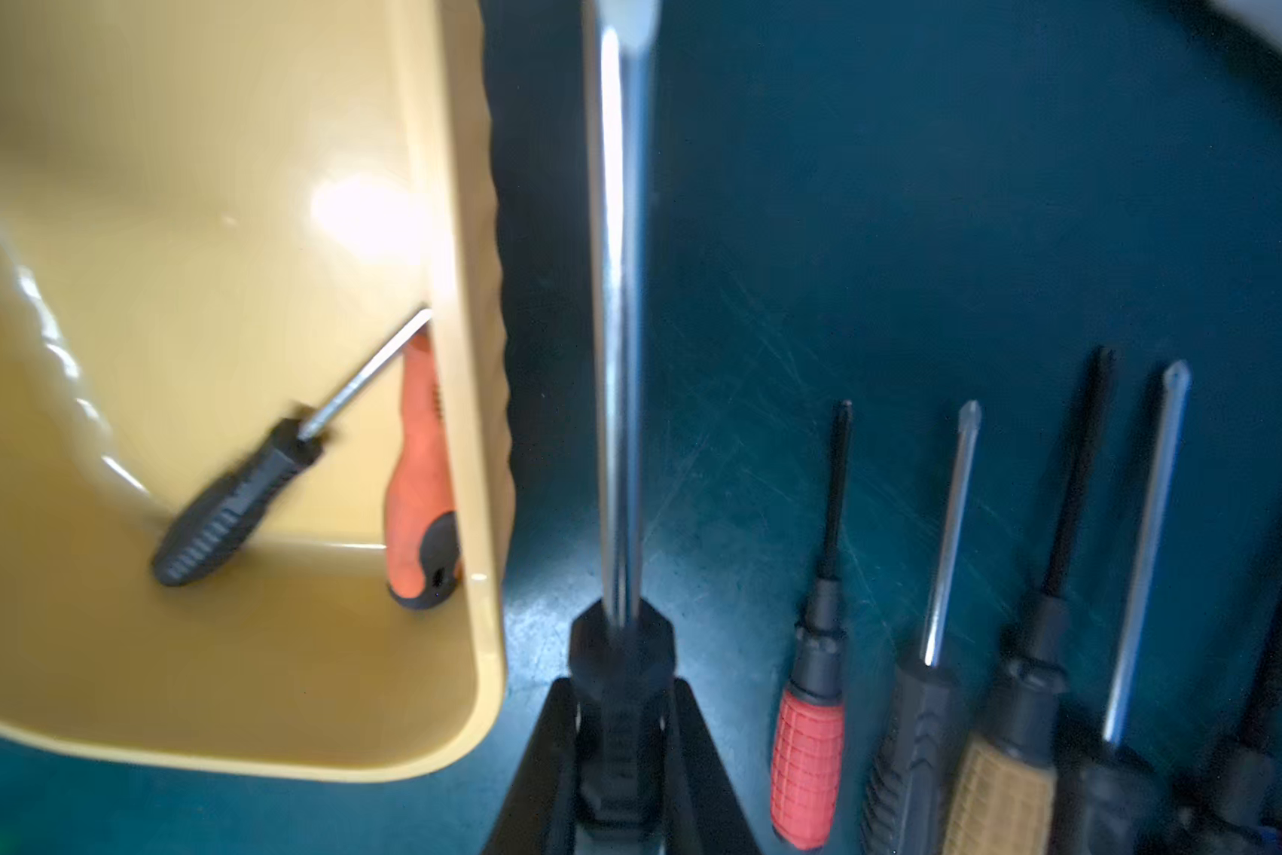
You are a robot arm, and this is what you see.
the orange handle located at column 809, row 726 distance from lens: 14.6 centimeters
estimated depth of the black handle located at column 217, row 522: 16.0 centimeters
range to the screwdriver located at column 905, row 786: 14.7 centimeters
